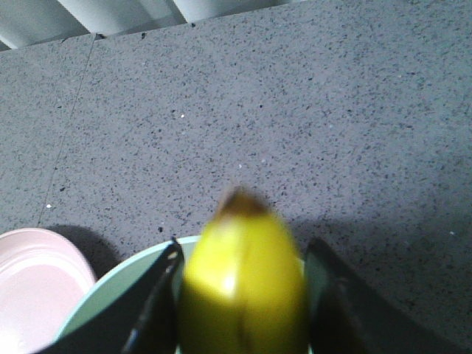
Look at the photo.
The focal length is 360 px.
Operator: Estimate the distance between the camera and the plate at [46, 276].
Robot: roughly 31.9 cm
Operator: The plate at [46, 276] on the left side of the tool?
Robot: yep
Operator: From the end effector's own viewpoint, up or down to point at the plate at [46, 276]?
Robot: down
